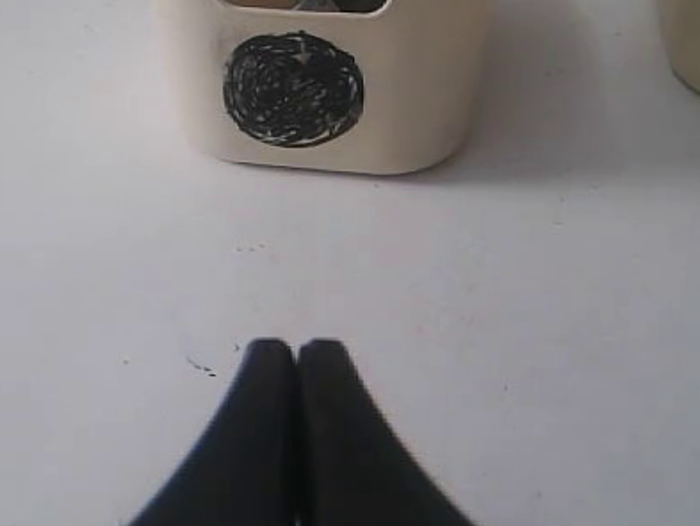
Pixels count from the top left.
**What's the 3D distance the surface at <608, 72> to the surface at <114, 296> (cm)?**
Around 32.6 centimetres

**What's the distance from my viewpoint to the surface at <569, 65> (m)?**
Around 0.536 metres

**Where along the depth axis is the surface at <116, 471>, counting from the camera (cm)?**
Around 30.3 centimetres

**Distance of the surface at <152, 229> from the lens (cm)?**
Around 40.4 centimetres

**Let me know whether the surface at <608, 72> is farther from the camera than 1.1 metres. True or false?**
False

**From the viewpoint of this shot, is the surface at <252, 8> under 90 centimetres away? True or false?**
True

